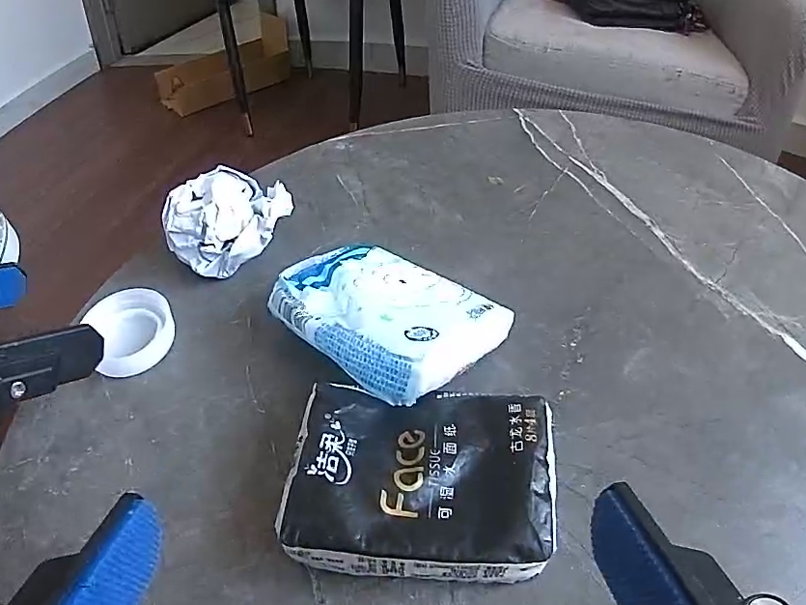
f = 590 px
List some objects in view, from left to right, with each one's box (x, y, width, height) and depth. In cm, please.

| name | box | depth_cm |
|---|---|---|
| cardboard box | [155, 14, 136, 102] | 155.7 |
| crumpled white paper | [162, 166, 131, 113] | 23.0 |
| blue white wipes pack | [268, 245, 246, 161] | 18.3 |
| black tissue pack | [277, 384, 280, 199] | 15.4 |

